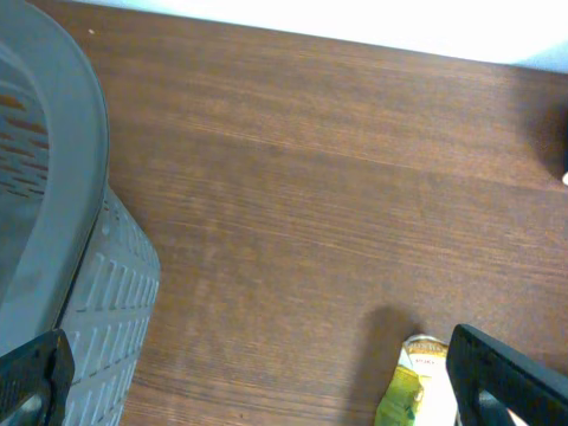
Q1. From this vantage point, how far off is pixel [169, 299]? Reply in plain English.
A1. Close to 379 millimetres.

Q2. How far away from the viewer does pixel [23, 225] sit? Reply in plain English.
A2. Around 369 millimetres.

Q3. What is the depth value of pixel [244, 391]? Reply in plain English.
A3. Roughly 361 millimetres from the viewpoint.

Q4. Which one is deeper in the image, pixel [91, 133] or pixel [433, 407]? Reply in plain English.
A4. Pixel [433, 407], it's more distant.

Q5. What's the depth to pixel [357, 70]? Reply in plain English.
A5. Approximately 456 millimetres.

